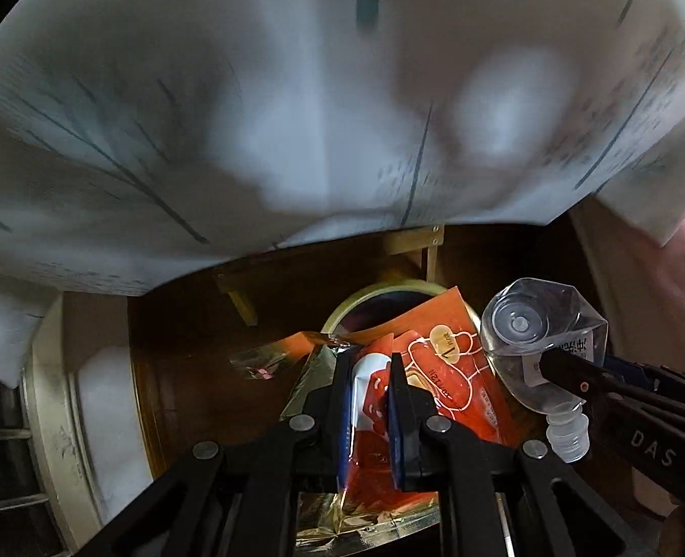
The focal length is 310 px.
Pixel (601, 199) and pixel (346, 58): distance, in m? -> 0.272 meters
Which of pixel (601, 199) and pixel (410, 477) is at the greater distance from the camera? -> pixel (601, 199)
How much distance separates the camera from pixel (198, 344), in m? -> 0.636 meters
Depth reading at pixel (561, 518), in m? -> 0.037 meters
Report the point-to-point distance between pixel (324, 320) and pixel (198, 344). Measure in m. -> 0.291 meters
